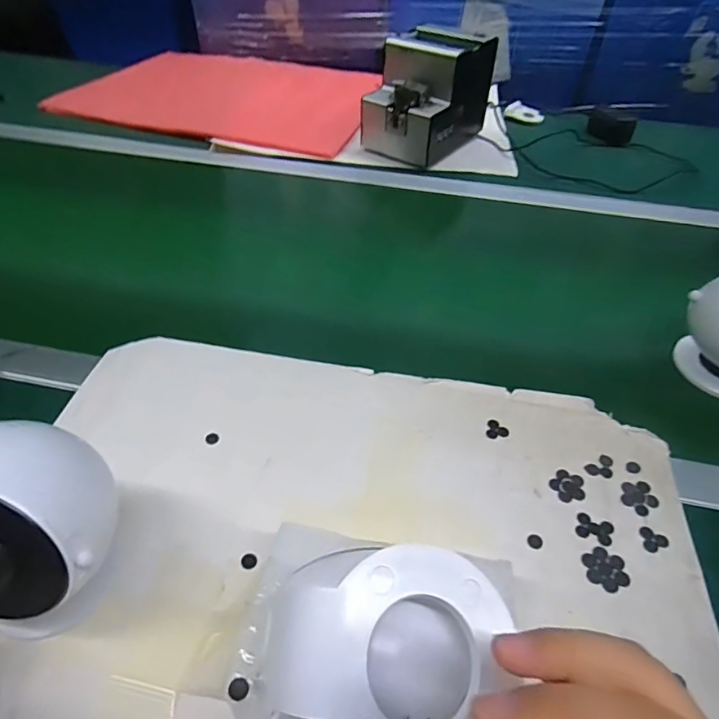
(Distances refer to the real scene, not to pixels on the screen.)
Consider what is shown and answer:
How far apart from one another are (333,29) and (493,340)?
2.494 feet

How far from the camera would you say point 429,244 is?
3.826ft

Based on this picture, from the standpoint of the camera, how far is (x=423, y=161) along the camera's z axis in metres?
0.747

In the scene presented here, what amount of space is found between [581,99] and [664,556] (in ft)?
3.188

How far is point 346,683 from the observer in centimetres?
18.2

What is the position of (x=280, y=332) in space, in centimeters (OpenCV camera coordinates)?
(-19.8, -6.8, 124.1)

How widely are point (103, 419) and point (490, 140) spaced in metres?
0.729

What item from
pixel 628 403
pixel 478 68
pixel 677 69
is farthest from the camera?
pixel 628 403

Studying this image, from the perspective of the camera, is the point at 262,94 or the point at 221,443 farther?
the point at 262,94

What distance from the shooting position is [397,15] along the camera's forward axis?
0.985 meters

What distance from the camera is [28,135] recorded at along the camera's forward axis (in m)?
0.792

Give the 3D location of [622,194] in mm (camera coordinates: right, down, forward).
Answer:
(393, -247, 743)

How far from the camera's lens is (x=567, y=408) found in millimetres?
427

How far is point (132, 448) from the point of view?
39.1 centimetres

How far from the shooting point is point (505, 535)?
13.89 inches

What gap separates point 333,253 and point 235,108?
365 millimetres

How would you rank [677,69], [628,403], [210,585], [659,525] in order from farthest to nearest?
[628,403]
[677,69]
[659,525]
[210,585]

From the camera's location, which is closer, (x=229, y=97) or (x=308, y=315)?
(x=229, y=97)

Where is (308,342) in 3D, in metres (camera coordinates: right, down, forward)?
(-0.128, -0.042, 1.248)

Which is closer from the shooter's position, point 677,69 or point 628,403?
point 677,69

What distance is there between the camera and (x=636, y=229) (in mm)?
1037

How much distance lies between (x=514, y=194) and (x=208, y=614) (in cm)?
71.6

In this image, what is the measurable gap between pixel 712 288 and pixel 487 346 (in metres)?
0.787
